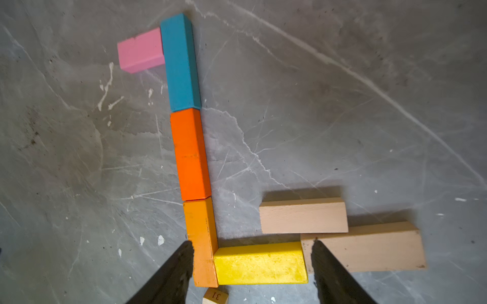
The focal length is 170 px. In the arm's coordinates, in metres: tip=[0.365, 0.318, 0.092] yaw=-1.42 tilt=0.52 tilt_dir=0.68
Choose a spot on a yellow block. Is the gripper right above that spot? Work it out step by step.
Yellow block: at (271, 263)
Where the gripper would land: (270, 209)
Error right in the image: about 0.002 m
Error up in the image: about -0.050 m
Image right, in the arm's axes = (cos(yaw), sin(yaw)) = (cos(-1.42), sin(-1.42)) = (0.150, -0.989)
Image up, in the arm's axes = (-sin(yaw), cos(yaw)) = (0.989, 0.150)
Move = error right * image right + error up * image up = 0.002 * (0.150, -0.989) + (-0.050) * (0.989, 0.150) = (-0.049, -0.009) m
New position = tip + move = (0.365, 0.318) + (-0.049, -0.009) = (0.316, 0.309) m
Distance to move = sqrt((-0.049)^2 + (-0.009)^2) = 0.050 m
Lined up (within 0.02 m)? 0.050 >= 0.02, so no
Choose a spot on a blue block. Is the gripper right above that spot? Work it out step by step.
Blue block: at (176, 30)
Where the gripper would land: (270, 209)
Error right in the image: about -0.100 m
Error up in the image: about 0.169 m
Image right, in the arm's axes = (cos(yaw), sin(yaw)) = (cos(-1.42), sin(-1.42)) = (0.150, -0.989)
Image up, in the arm's axes = (-sin(yaw), cos(yaw)) = (0.989, 0.150)
Move = error right * image right + error up * image up = -0.100 * (0.150, -0.989) + 0.169 * (0.989, 0.150) = (0.152, 0.124) m
New position = tip + move = (0.365, 0.318) + (0.152, 0.124) = (0.517, 0.442) m
Distance to move = sqrt(0.152^2 + 0.124^2) = 0.196 m
Lined up (within 0.02 m)? 0.196 >= 0.02, so no
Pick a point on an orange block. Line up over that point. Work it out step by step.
Orange block: at (186, 127)
Where the gripper would land: (270, 209)
Error right in the image: about -0.089 m
Error up in the image: about 0.074 m
Image right, in the arm's axes = (cos(yaw), sin(yaw)) = (cos(-1.42), sin(-1.42)) = (0.150, -0.989)
Image up, in the arm's axes = (-sin(yaw), cos(yaw)) = (0.989, 0.150)
Move = error right * image right + error up * image up = -0.089 * (0.150, -0.989) + 0.074 * (0.989, 0.150) = (0.060, 0.099) m
New position = tip + move = (0.365, 0.318) + (0.060, 0.099) = (0.425, 0.417) m
Distance to move = sqrt(0.060^2 + 0.099^2) = 0.116 m
Lined up already (within 0.02 m)? 0.116 >= 0.02, so no
